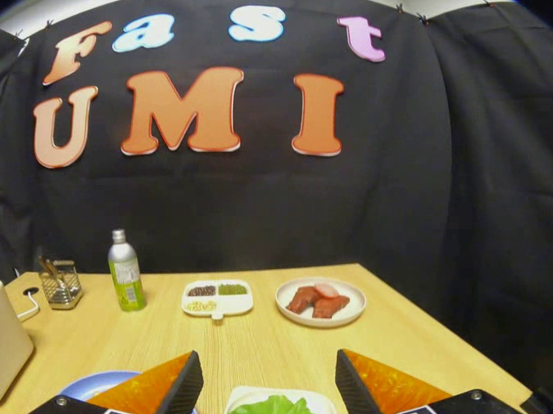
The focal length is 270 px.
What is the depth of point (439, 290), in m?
0.856
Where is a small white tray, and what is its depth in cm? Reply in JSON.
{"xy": [311, 400], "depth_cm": 29.1}
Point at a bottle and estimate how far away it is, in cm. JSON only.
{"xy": [124, 272], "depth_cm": 49.1}
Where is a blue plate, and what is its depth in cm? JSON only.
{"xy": [94, 382], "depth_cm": 25.7}
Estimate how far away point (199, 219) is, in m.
0.780
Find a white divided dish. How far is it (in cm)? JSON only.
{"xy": [217, 299], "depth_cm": 57.8}
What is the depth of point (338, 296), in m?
0.565
